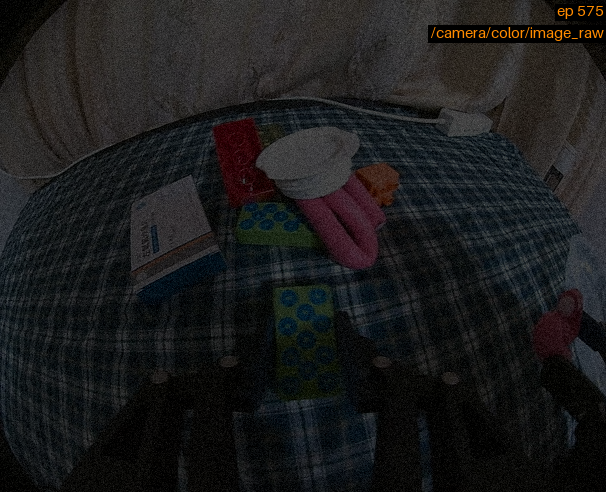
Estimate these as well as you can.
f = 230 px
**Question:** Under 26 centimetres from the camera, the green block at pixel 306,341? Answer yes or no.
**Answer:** yes

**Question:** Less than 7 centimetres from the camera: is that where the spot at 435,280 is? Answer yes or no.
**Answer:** no

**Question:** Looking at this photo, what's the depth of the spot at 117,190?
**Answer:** 20.9 centimetres

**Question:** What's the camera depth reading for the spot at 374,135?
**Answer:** 27.0 centimetres

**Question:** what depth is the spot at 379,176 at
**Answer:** 16.3 centimetres

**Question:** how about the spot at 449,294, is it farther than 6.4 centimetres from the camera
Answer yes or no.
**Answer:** yes

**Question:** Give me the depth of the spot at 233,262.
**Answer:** 15.3 centimetres

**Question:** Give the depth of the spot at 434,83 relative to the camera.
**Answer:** 29.4 centimetres

